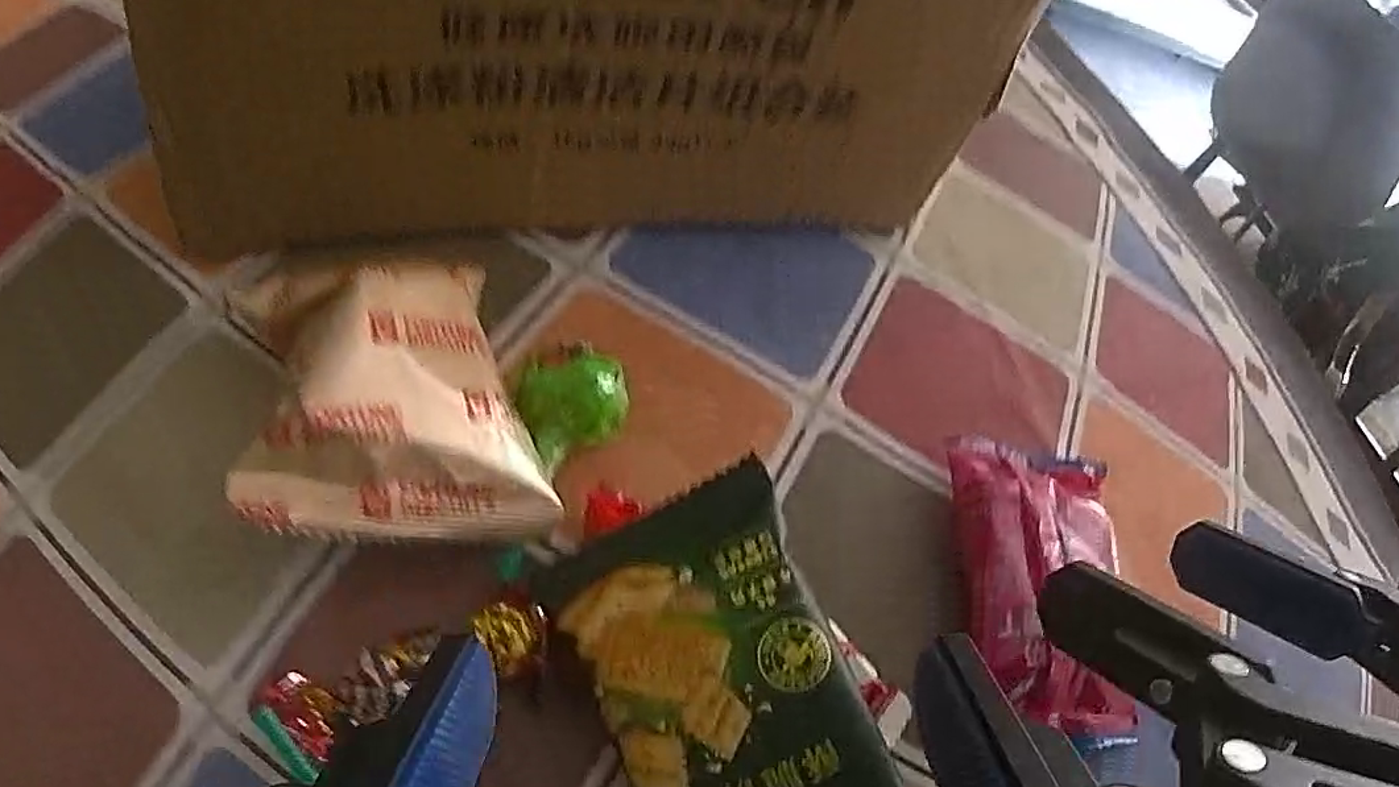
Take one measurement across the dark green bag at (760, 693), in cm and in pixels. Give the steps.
Real size ≈ 4.5 cm
Endpoints: (622, 760), (839, 655)
Apparent size = √((839 - 622)² + (760 - 655)²) = 241 px
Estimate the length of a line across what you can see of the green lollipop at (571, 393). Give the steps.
Real size ≈ 2.3 cm
Endpoints: (552, 351), (594, 444)
Apparent size = √((594 - 552)² + (444 - 351)²) = 102 px
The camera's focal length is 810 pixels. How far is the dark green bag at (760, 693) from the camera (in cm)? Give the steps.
Depth = focal length × real size / apparent size = 810 × 4.5 / 241 = 15.1 cm
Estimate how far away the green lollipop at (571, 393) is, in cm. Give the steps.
Depth = focal length × real size / apparent size = 810 × 2.3 / 102 = 18.3 cm
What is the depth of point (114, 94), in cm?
22.0
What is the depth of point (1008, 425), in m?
0.233
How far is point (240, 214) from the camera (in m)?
0.182
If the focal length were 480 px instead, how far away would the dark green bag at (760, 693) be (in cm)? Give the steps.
Depth = focal length × real size / apparent size = 480 × 4.5 / 241 = 9.0 cm
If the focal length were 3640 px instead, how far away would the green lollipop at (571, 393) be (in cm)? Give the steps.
Depth = focal length × real size / apparent size = 3640 × 2.3 / 102 = 82.1 cm
